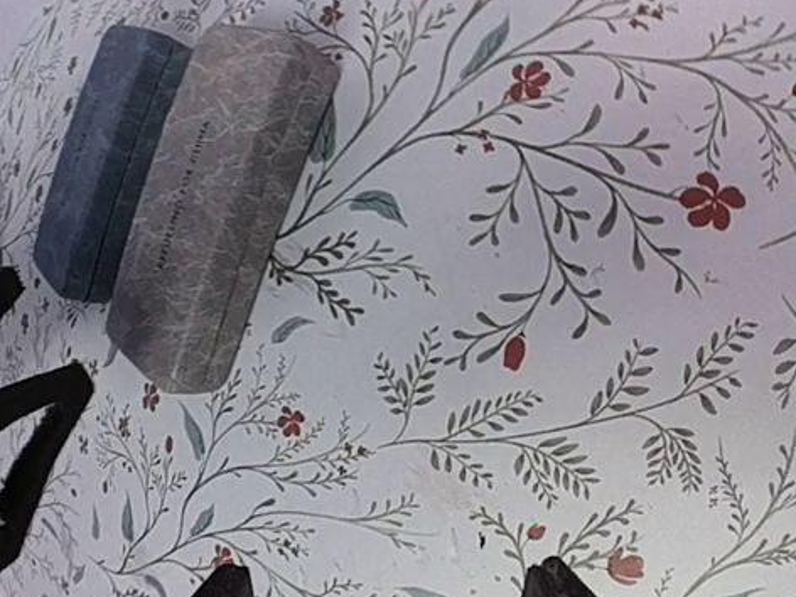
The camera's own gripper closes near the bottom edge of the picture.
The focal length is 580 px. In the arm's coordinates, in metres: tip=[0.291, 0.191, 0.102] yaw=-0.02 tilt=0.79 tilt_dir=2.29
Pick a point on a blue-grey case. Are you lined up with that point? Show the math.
Blue-grey case: pixel (135, 71)
Where the gripper would land if lowered straight down: (557, 482)
Offset right in the picture ≈ -0.195 m
Offset up in the picture ≈ 0.192 m
Picture right, in the arm's axes = (cos(yaw), sin(yaw)) = (cos(-0.02), sin(-0.02)) = (1.000, -0.020)
Picture up, in the arm's axes = (-sin(yaw), cos(yaw)) = (0.020, 1.000)
Move = offset right × picture right + offset up × picture up = -0.195 × (1.000, -0.020) + 0.192 × (0.020, 1.000) = (-0.191, 0.196) m
Goal = tip + move = (0.291, 0.191) + (-0.191, 0.196) = (0.100, 0.387) m
Distance to move = √((-0.191)² + 0.196²) = 0.274 m
Lined up (within 0.02 m)? 0.274 ≥ 0.02, so no
